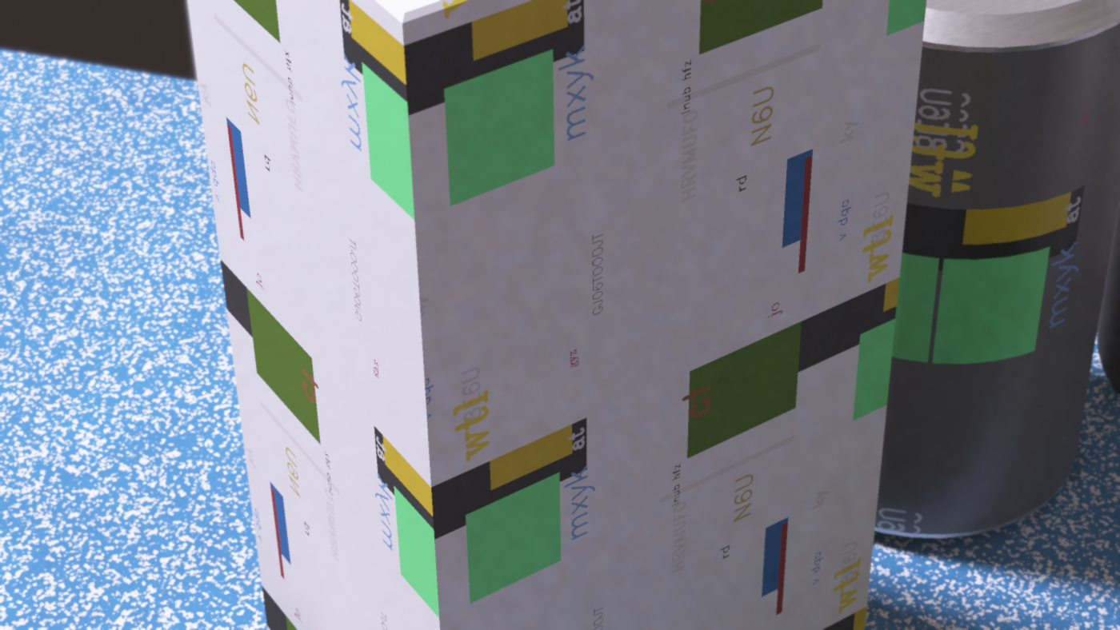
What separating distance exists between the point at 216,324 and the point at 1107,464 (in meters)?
0.197

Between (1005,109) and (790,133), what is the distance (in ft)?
0.268

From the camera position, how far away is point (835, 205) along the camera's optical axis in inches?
13.81

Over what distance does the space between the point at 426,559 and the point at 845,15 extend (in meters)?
0.099

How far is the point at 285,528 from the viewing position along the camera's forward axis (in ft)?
1.303

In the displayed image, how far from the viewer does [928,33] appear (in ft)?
1.308

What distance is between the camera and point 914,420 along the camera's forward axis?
0.450 metres

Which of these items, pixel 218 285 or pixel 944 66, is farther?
pixel 218 285

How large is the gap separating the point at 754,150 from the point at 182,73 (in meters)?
2.068

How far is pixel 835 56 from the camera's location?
33.3cm

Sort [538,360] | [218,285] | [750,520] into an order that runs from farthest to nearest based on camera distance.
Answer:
[218,285] > [750,520] > [538,360]

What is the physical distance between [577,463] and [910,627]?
13.0 centimetres

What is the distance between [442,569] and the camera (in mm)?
344

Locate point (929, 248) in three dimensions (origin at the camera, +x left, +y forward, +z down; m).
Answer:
(-0.066, 0.424, -0.012)

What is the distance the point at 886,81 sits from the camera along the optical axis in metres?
0.343

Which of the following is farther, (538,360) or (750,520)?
(750,520)

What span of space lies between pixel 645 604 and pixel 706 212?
0.243 feet

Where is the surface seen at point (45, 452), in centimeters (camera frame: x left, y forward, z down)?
(10.8, 49.7, 2.9)

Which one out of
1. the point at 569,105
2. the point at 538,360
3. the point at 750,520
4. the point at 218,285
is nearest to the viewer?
the point at 569,105

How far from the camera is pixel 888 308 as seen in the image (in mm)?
372

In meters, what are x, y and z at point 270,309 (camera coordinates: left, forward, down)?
(0.045, 0.364, -0.001)

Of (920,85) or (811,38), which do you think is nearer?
(811,38)

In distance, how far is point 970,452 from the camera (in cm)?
45.4
